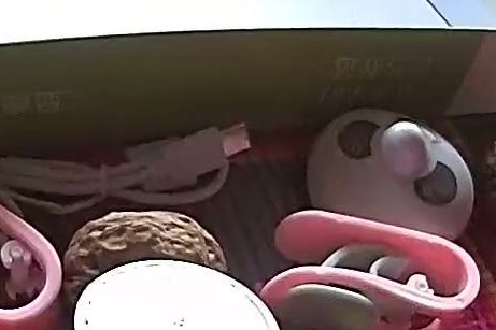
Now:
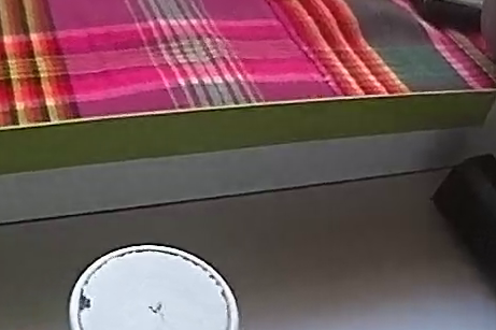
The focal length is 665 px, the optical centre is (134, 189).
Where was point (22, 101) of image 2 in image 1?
out of view
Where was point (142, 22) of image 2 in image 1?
out of view
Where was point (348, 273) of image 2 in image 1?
out of view
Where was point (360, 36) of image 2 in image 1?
out of view
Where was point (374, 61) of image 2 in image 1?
out of view
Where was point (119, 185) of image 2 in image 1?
out of view
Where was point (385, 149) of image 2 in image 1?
out of view
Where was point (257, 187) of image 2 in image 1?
out of view
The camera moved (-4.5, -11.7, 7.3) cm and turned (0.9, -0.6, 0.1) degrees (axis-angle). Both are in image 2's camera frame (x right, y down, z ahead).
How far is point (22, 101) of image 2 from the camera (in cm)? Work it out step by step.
Same point in image 1: out of view, so can't triangulate
Depth by eye ≈ 21.8 cm
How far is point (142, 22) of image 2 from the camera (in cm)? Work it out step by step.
Same point in image 1: out of view, so can't triangulate
Depth by eye ≈ 25.6 cm
